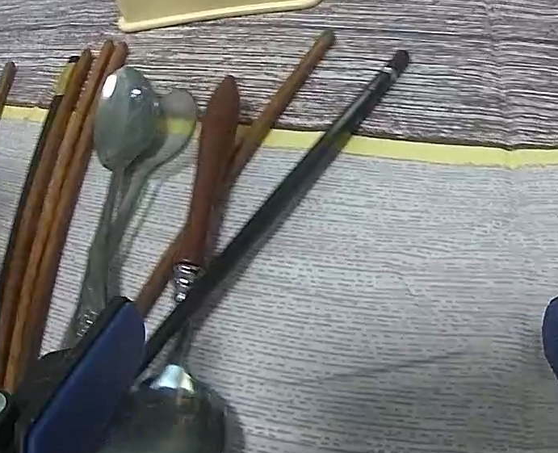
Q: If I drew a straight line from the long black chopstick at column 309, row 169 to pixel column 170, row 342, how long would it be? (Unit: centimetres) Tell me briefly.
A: Roughly 8.2 centimeters in a straight line.
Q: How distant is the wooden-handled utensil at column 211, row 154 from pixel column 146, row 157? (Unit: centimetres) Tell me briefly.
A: roughly 3.9 centimeters
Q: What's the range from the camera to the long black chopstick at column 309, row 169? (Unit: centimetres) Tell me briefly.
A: About 18.7 centimeters from the camera.
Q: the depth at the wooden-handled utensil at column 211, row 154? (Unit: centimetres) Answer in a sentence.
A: The wooden-handled utensil at column 211, row 154 sits about 19.0 centimeters away.
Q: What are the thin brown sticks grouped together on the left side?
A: Wooden chopsticks
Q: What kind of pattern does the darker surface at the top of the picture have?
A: Streaky grey wood grain
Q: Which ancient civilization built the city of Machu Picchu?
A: The Inca
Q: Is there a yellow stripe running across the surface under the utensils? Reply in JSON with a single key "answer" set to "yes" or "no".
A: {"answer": "yes"}
